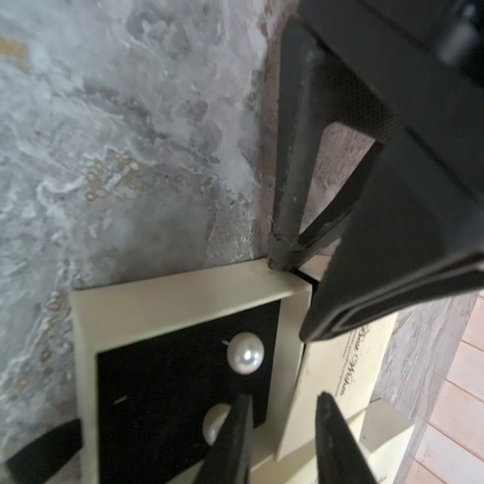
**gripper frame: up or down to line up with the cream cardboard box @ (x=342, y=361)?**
down

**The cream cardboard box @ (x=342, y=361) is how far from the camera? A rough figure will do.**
150 mm

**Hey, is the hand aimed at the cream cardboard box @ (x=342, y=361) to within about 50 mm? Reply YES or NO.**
YES

